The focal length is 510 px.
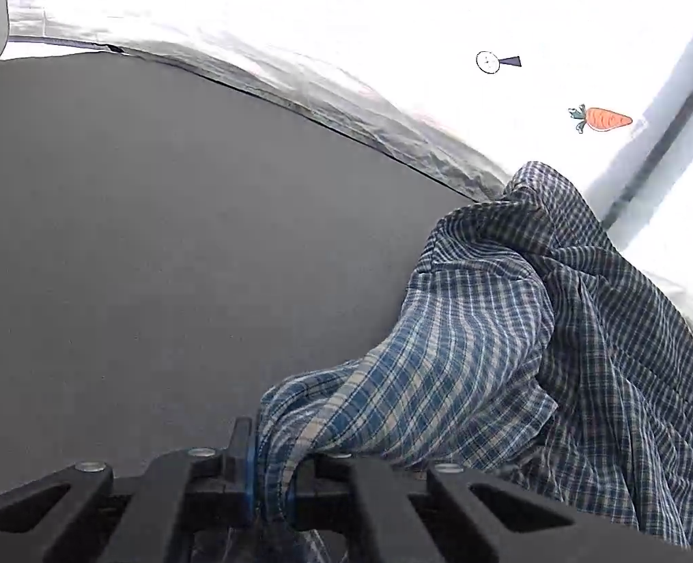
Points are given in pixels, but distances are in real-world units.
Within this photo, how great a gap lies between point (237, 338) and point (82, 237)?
0.466 feet

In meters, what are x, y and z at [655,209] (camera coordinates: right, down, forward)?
(0.347, -0.084, 0.502)

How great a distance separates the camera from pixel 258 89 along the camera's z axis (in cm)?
57.6

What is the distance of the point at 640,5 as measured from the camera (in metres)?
0.39

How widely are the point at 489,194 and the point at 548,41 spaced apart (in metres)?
0.19

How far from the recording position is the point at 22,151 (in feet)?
1.29

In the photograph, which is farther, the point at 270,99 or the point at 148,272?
the point at 270,99

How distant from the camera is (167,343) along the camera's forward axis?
31.5 cm

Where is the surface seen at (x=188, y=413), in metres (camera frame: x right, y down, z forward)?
(-0.091, 0.077, 0.288)

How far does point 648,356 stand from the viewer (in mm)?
419

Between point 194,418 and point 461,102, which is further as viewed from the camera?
point 461,102

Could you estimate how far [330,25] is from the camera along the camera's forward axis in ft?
1.75

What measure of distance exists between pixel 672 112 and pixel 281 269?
1.388ft

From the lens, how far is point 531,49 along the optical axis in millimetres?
467

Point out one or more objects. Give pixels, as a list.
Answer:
- shirt (476, 359)

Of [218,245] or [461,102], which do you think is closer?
[218,245]

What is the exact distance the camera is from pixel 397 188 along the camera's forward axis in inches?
20.91

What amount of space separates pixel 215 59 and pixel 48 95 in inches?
8.12
